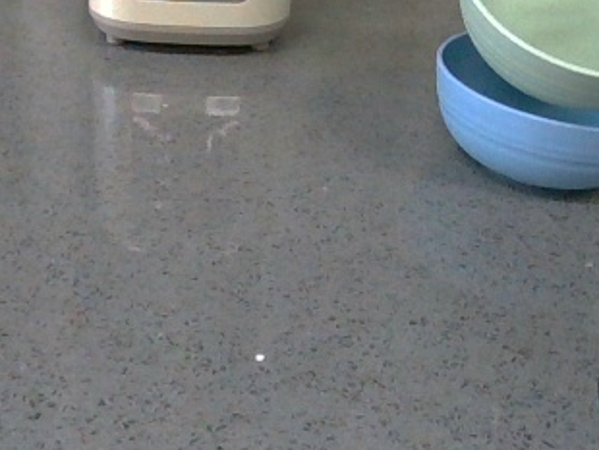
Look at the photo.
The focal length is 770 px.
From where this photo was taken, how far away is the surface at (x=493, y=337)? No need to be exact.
Looks like 13 inches.

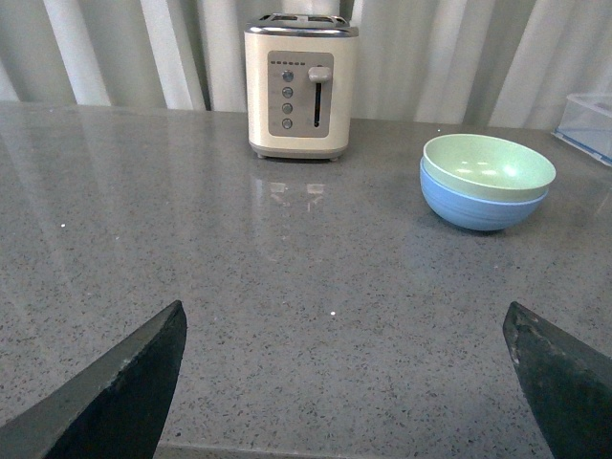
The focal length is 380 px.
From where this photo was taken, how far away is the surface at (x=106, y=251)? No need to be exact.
Looks like 14 inches.

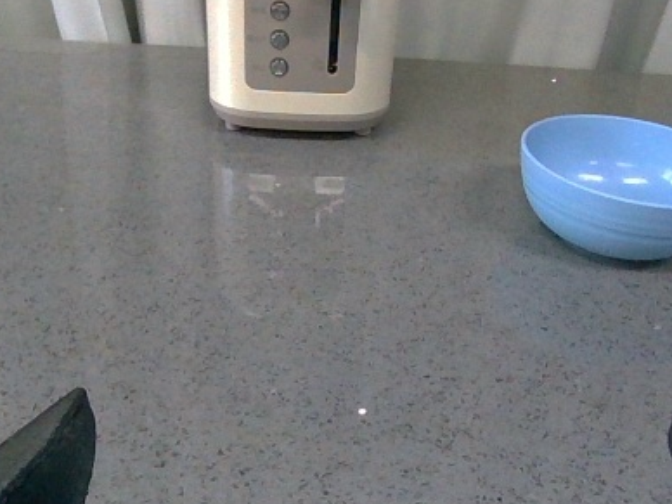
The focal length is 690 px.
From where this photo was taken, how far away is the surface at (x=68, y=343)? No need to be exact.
Looks like 13 inches.

